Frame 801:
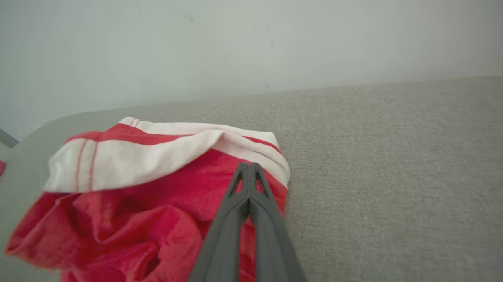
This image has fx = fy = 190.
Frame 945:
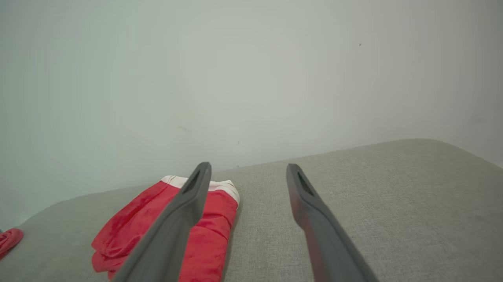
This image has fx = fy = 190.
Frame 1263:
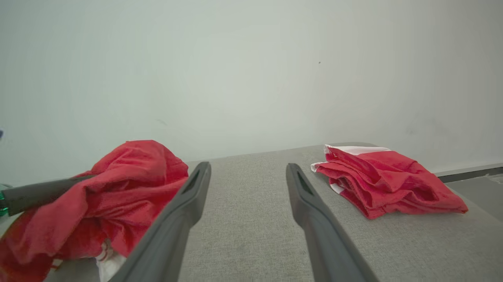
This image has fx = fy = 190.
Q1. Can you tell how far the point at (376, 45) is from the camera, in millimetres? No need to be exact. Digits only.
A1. 593

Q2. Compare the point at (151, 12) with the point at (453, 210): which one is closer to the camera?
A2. point at (453, 210)

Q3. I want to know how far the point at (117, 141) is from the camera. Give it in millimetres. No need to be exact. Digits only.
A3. 674

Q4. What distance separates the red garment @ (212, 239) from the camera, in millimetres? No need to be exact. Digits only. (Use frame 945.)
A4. 219

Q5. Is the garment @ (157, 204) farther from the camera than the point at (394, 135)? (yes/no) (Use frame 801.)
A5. No

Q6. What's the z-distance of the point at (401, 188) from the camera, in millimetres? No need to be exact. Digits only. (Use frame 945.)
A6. 269

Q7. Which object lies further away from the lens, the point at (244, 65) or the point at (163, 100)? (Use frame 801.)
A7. point at (163, 100)

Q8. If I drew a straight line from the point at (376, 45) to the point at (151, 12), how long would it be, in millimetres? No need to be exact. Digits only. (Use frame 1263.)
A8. 685

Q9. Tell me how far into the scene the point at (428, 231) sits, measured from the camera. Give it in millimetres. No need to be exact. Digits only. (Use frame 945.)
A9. 202

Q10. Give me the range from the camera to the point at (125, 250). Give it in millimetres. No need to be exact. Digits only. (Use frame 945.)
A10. 208

